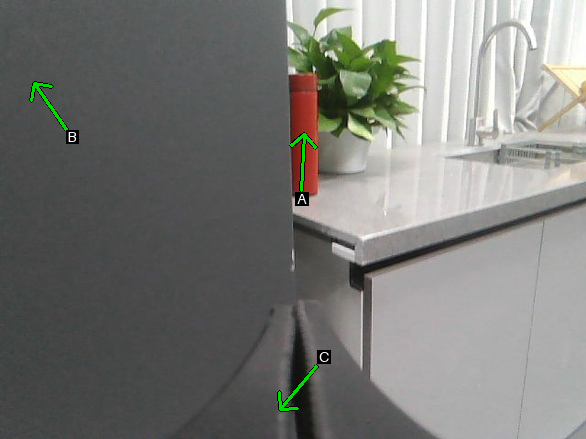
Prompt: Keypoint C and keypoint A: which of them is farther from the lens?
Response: Keypoint A.

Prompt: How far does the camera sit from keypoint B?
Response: 36.0cm.

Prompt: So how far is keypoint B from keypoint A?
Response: 59.4cm.

